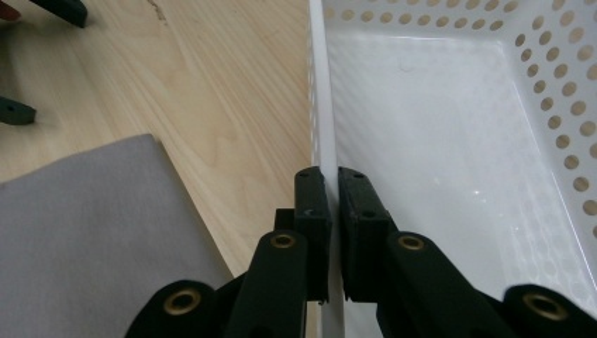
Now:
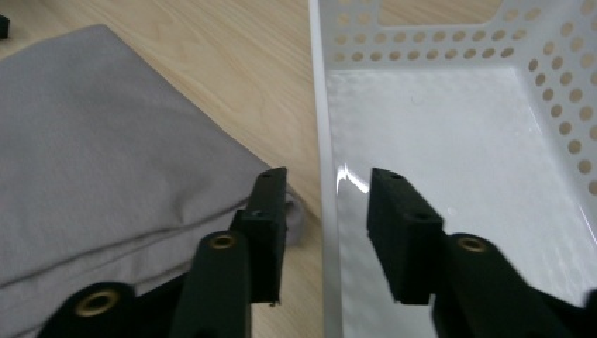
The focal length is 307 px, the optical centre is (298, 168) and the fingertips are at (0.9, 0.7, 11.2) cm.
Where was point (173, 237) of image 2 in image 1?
out of view
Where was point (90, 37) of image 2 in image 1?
[140, 149]
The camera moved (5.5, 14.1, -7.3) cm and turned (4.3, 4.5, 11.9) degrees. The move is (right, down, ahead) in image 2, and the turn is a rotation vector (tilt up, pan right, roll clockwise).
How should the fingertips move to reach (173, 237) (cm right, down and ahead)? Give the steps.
Same point in image 1: out of view, so can't triangulate
Depth by eye ≈ 16.4 cm
Right of the camera = (x − centre x) × depth ÷ focal length = (173 − 298) × 16.4 ÷ 307 = -6.7 cm
Down from the camera = (y − centre y) × depth ÷ focal length = (237 − 168) × 16.4 ÷ 307 = 3.7 cm
From the fingertips = (right, down, depth) − fingertips = (-6.7, 3.7, 16.4) − (0.9, 0.7, 11.2) = (-7.6, 3.0, 5.2) cm
Between the fingers? no
